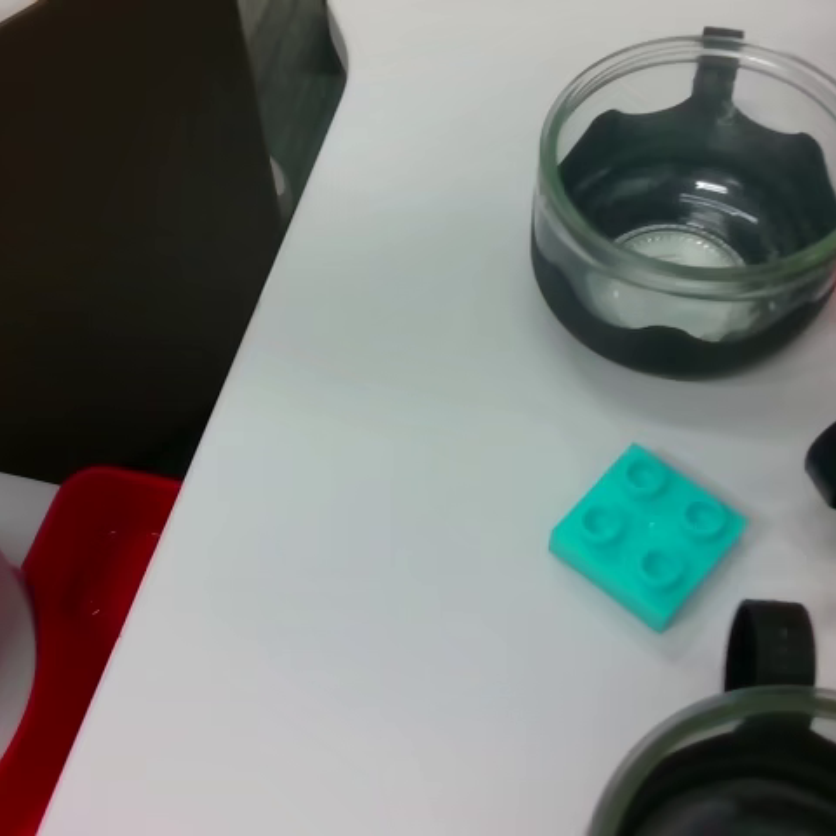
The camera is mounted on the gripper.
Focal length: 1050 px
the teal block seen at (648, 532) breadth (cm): 3.0
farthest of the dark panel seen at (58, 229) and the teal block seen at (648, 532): dark panel
